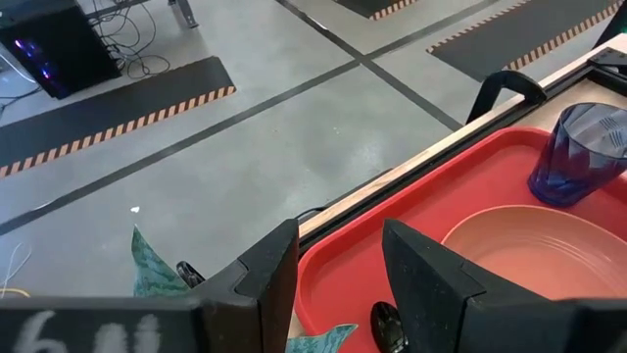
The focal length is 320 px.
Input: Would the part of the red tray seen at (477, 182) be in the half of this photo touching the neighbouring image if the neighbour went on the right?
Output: yes
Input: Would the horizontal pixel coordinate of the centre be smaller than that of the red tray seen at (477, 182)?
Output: yes
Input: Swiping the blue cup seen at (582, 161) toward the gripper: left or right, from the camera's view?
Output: left
